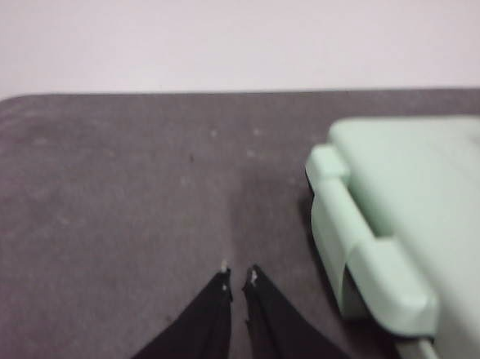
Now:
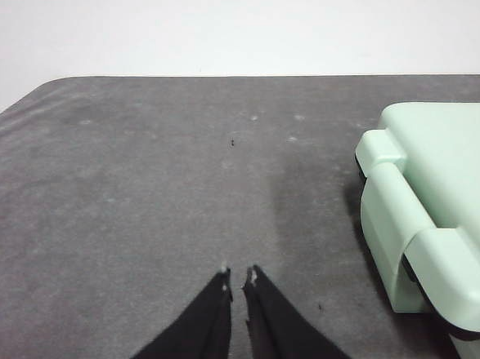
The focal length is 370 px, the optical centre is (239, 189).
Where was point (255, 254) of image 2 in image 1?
[212, 270]
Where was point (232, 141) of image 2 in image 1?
[191, 157]
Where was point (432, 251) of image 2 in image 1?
[369, 260]
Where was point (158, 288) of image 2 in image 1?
[113, 309]
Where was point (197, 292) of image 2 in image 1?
[153, 311]
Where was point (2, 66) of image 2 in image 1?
out of view
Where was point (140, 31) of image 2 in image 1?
[97, 48]
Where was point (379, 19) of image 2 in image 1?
[330, 38]
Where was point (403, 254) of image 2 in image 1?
[345, 265]
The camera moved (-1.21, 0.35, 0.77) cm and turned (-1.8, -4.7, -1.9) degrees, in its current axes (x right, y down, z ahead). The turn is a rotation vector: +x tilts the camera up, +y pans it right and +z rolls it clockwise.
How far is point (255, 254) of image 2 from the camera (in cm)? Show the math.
Same point in image 1: (212, 270)
Lens distortion: small
Without the rotation = (212, 270) rotated by (1.8, 4.7, 1.9) degrees = (240, 257)
Shift in x = 240 − 255 = -15 px
Pixels from centre = 240 − 239 = 1 px
Depth = (focal length × move right − pixels from centre × move ahead) ÷ shift = (370 × (-1.21) − 1 × 0.77) ÷ (-15) = (-447.7 − 0.77) ÷ (-15) = -448.47 ÷ (-15) = 29.9 cm
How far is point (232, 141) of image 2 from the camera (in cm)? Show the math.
Same point in image 1: (191, 157)
Lens distortion: small
Without the rotation = (191, 157) rotated by (1.8, 4.7, 1.9) degrees = (223, 144)
Shift in x = 223 − 232 = -9 px, too small to triangulate
Estimated depth ≈ 46.0 cm
